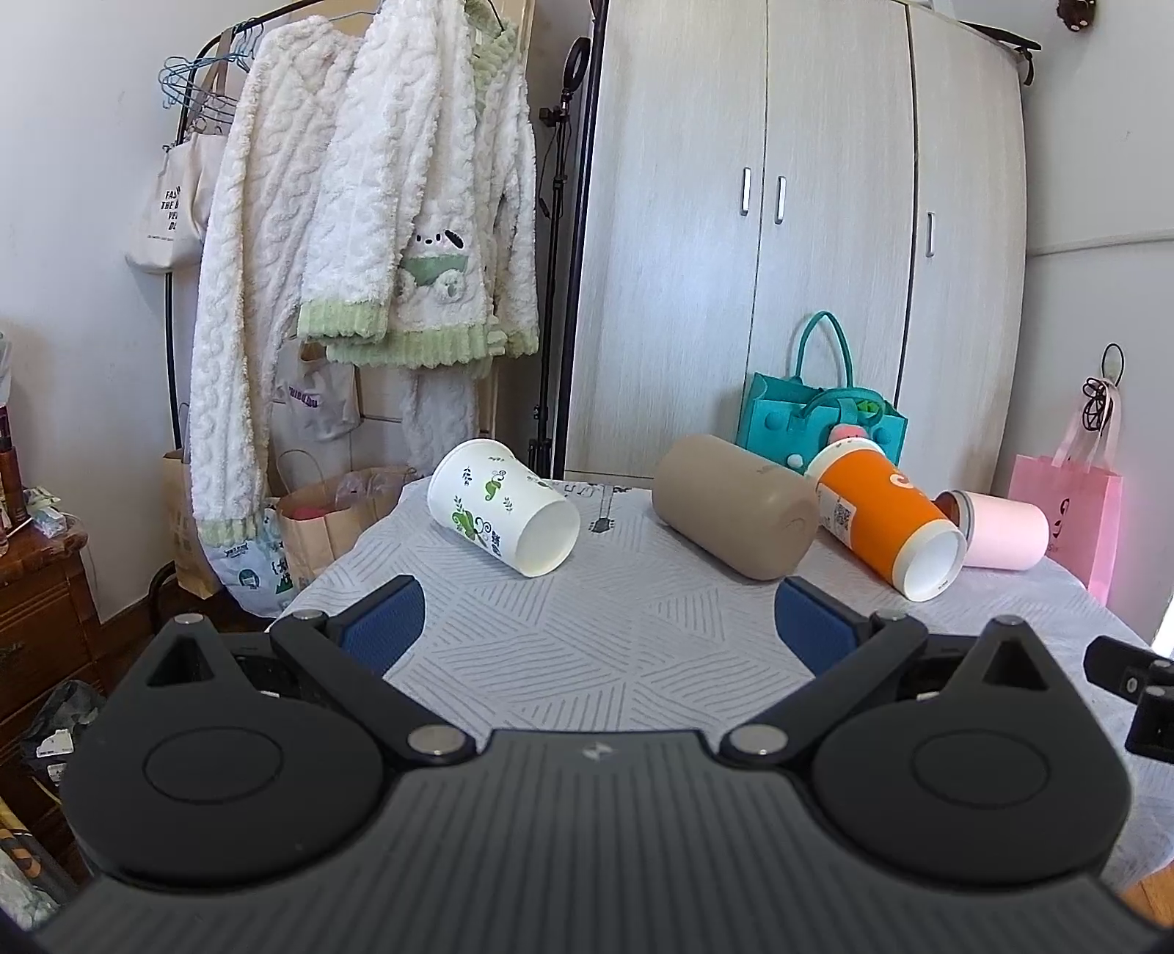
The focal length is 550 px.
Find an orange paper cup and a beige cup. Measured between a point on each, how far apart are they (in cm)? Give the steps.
Orange paper cup: at (883, 524), depth ~ 34.2 cm
Beige cup: at (734, 505), depth ~ 33.7 cm
Offset in the image plane ~ 11.5 cm
Depth offset = 34.2 - 33.7 = 0.5 cm
Distance = sqrt(offset in the image plane**2 + depth offset**2) = sqrt(11.5**2 + 0.5**2) = 11.5 cm
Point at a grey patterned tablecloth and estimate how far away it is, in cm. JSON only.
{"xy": [610, 660], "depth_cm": 25.4}
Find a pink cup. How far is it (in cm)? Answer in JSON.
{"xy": [1001, 532], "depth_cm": 35.6}
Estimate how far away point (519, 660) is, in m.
0.247
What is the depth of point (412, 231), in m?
0.655
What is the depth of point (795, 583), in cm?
13.1
